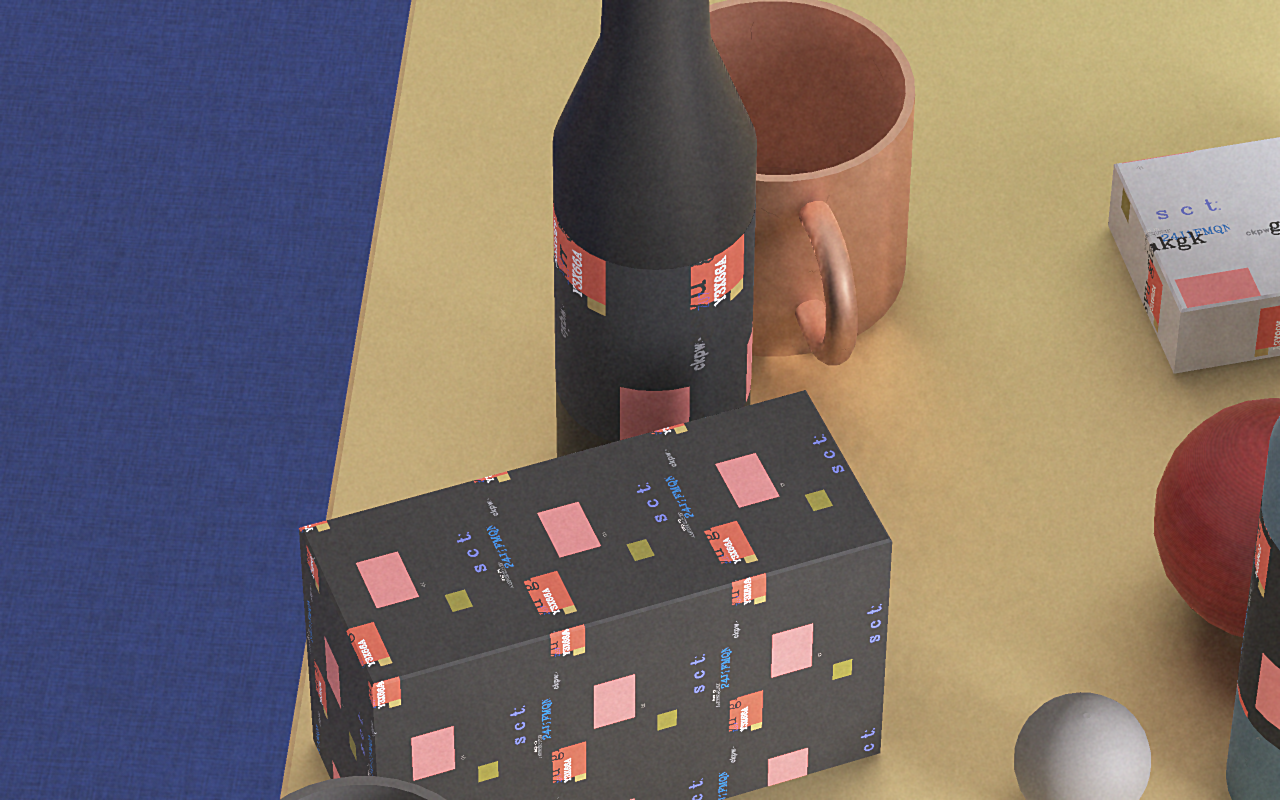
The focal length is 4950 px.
> Estimate the camera's range to point 365,548.
The depth is 4.6 ft.
> The box at pixel 609,620 closer than 6 ft to the lens? Yes or no?
Yes
> Give me the range from the camera to the ball at pixel 1082,751.
The camera is 4.7 ft from the ball at pixel 1082,751.
> Say the depth of point 908,161.
Around 5.1 ft.
> Point 1178,243 and point 257,344: which of them is farther from the lens?
Point 257,344, it's more distant.
> Let me check the distance from the ball at pixel 1082,751 to the box at pixel 609,620.
roughly 0.5 ft
> What distance separates point 1178,243 from point 365,548?
Straight line: 1.1 ft.
> Between point 561,722 and point 522,56, which is nearer the lens?
Point 561,722 is in front.
